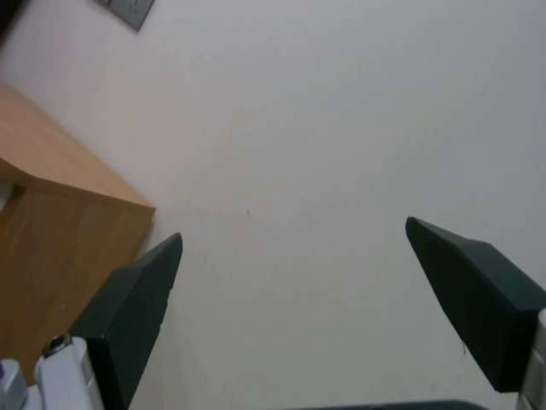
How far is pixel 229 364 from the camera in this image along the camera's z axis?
1.974 ft

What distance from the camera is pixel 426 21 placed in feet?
2.056

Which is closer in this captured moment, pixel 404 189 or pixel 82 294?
pixel 82 294

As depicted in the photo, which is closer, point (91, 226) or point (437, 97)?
point (91, 226)

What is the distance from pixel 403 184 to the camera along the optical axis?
61.1 cm

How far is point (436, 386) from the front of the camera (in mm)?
585

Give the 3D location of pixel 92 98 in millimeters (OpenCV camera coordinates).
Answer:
(-420, -190, 642)

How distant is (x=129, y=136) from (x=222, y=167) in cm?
22.3

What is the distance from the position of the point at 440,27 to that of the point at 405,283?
0.443 m

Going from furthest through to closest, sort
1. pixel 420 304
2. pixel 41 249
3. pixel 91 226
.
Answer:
pixel 420 304 → pixel 91 226 → pixel 41 249

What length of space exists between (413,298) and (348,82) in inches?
15.21

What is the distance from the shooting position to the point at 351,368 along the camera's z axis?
23.38 inches

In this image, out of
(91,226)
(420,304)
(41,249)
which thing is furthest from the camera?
(420,304)

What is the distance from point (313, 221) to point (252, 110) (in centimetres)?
23.6

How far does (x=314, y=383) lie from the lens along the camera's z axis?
1.951 feet

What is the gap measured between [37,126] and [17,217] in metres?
0.275

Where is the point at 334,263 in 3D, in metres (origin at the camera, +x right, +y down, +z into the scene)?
(0.134, 0.093, 0.607)

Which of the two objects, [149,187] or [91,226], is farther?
[149,187]

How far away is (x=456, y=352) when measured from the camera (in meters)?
0.587

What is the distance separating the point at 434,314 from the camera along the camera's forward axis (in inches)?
23.33

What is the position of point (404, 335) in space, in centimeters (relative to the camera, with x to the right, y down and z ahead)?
(28.5, 20.8, 59.3)

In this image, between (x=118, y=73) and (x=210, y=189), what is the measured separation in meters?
0.303

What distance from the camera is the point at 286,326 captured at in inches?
23.73
